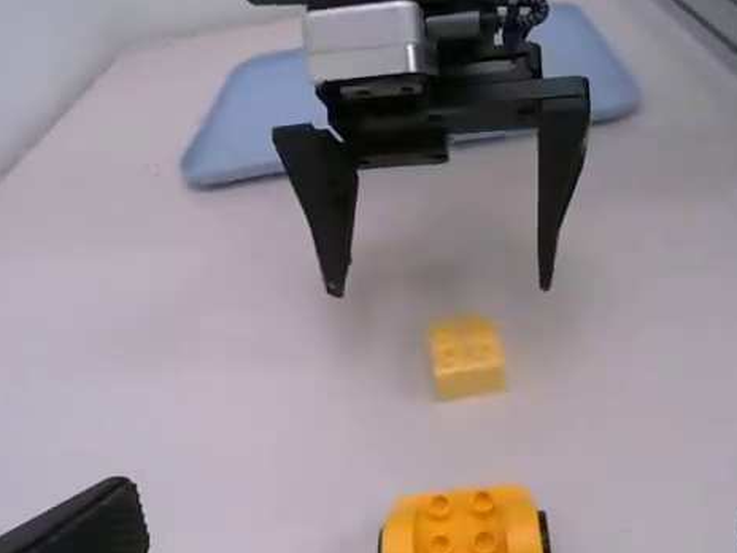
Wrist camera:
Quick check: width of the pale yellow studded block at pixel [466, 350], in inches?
1.3 inches

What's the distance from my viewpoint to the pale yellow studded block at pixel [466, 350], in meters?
0.297 meters

